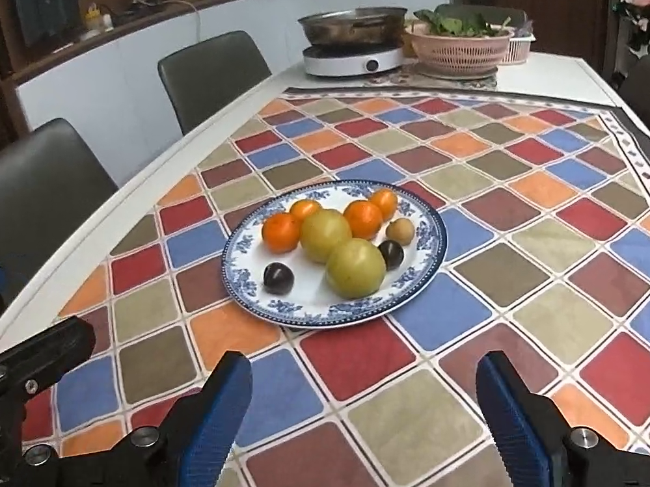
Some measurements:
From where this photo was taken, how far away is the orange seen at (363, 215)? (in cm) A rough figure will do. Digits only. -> 38
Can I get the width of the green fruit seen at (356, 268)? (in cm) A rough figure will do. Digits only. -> 5
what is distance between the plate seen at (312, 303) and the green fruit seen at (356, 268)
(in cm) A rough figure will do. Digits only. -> 5
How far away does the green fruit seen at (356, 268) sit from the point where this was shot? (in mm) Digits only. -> 316
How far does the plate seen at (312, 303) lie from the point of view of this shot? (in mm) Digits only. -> 331
